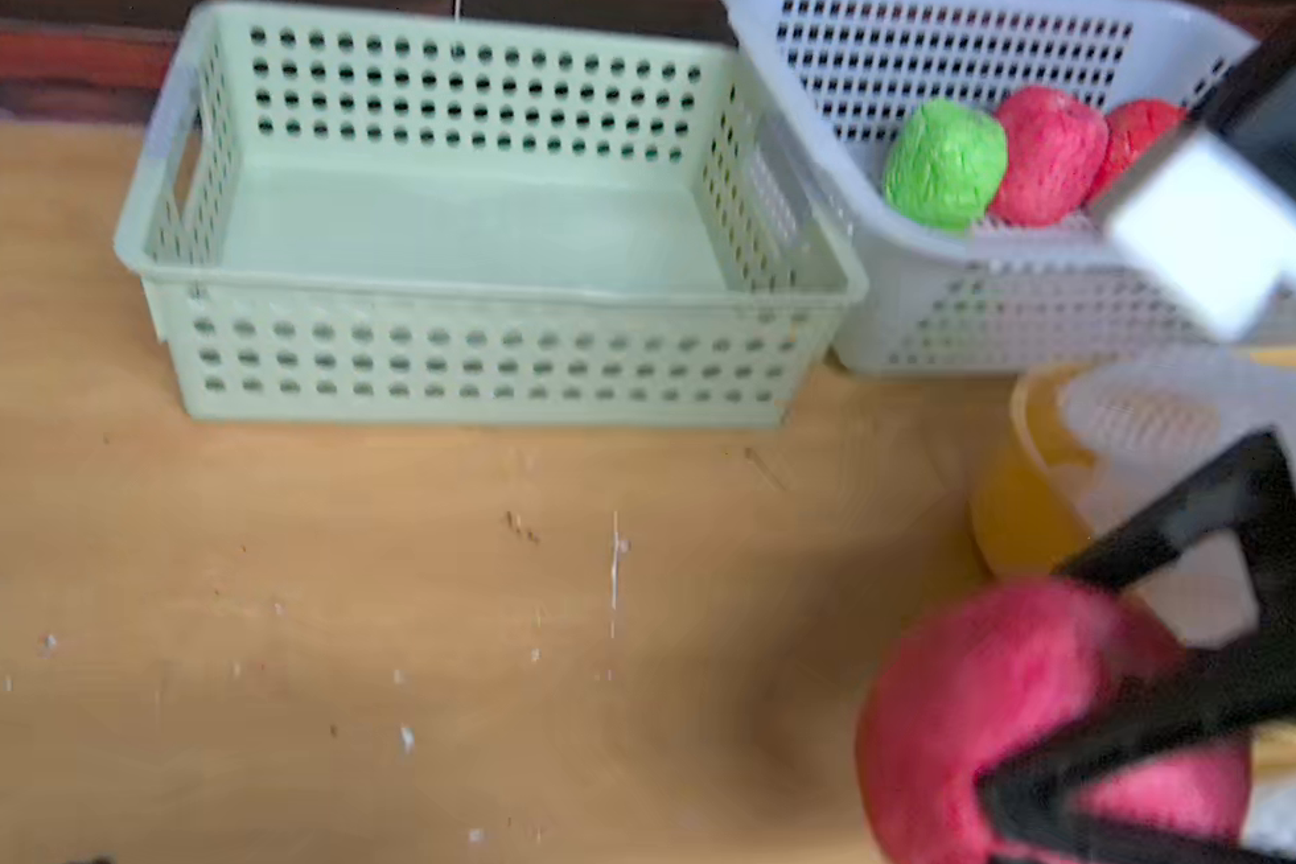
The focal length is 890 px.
how far is the white basket @ (1006, 299) from the pale green perforated basket @ (451, 221) in real life
approx. 27.1 centimeters
Can you estimate how wide the pale green perforated basket @ (451, 221) actually is?
approx. 28.8 centimeters
